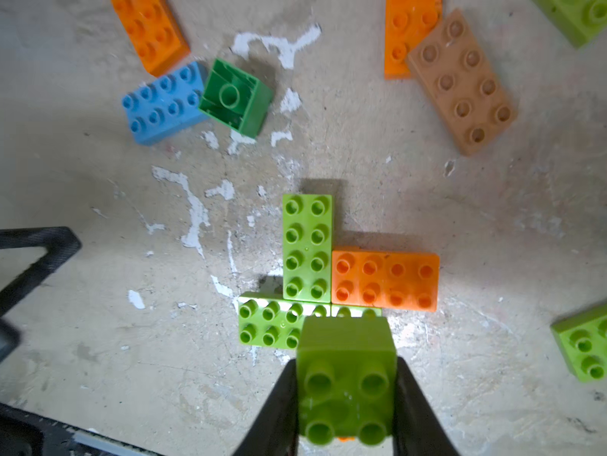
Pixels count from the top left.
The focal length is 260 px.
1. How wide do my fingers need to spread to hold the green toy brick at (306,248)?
The green toy brick at (306,248) is approximately 3.2 centimeters in width.
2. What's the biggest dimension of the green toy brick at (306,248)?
The length of the green toy brick at (306,248) is about 6.3 centimeters.
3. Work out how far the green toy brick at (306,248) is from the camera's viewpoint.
In this image, the depth of the green toy brick at (306,248) is roughly 16.0 centimeters.
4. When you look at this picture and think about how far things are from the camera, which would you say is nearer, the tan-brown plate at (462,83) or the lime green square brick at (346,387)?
Between the tan-brown plate at (462,83) and the lime green square brick at (346,387), the one more in the foreground is the lime green square brick.
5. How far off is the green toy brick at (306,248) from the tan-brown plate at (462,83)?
From the tan-brown plate at (462,83) to the green toy brick at (306,248) it is 12.3 centimeters.
